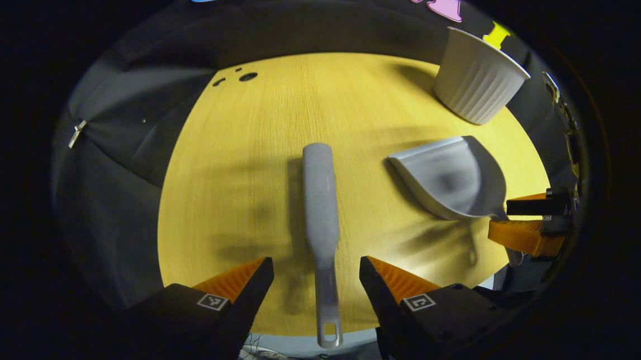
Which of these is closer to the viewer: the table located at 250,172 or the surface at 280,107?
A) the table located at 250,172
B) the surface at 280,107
A)
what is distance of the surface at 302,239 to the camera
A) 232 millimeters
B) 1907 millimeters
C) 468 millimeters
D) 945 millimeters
A)
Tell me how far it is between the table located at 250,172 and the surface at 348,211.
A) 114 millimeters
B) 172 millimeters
B)
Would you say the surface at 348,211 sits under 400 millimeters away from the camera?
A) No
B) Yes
B)
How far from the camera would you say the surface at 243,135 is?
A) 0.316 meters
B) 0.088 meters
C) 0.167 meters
A)
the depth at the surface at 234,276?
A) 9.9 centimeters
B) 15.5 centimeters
A)
